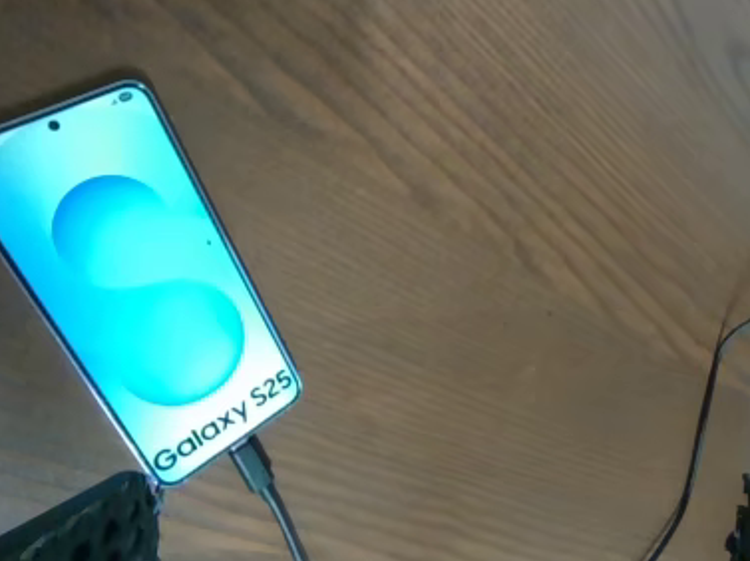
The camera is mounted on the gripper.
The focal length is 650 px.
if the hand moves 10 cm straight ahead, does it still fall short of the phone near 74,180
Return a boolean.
true
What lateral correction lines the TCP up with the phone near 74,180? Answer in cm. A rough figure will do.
left by 13
